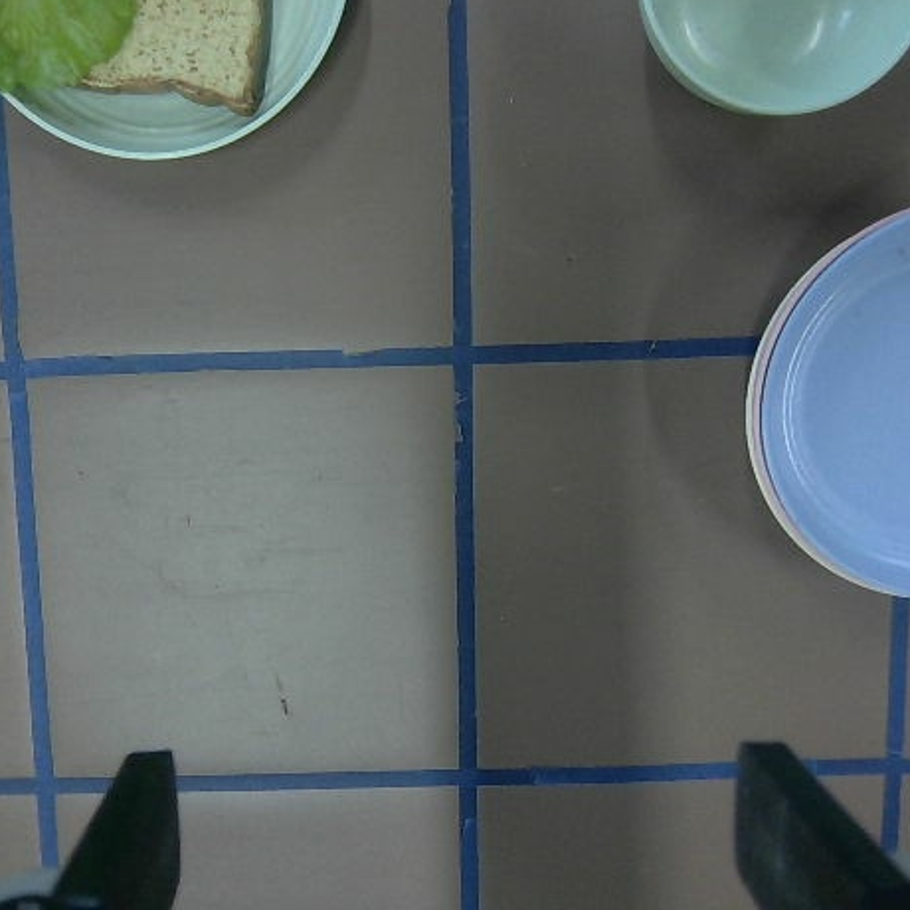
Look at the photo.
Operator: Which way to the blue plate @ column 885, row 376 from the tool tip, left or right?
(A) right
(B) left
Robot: A
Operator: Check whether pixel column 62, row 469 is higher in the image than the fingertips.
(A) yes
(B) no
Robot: A
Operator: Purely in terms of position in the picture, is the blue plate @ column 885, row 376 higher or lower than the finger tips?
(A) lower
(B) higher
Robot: B
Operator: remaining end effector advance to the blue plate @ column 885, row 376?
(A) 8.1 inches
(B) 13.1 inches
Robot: B
